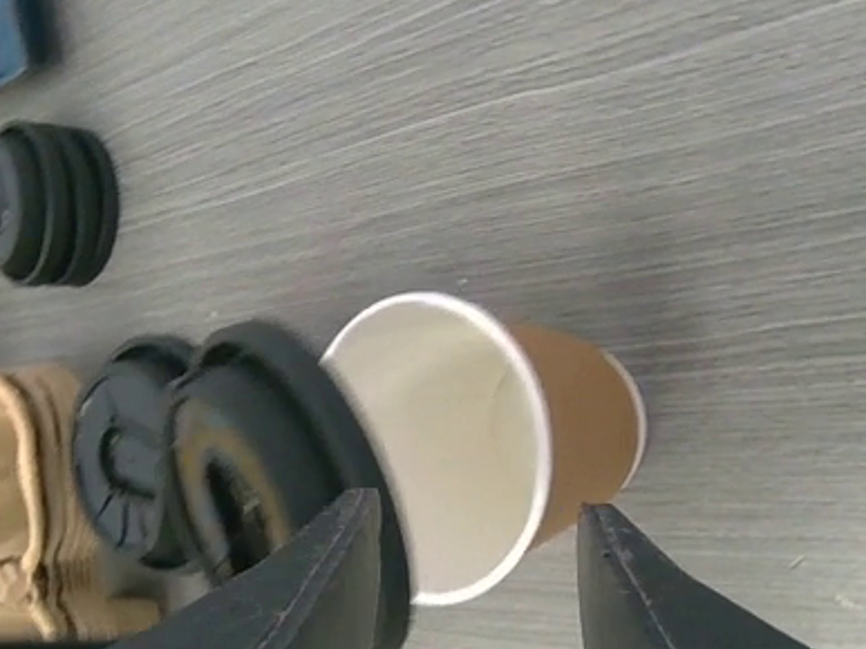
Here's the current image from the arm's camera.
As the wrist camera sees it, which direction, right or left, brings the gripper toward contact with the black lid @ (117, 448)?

Left

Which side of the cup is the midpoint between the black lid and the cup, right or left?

Left

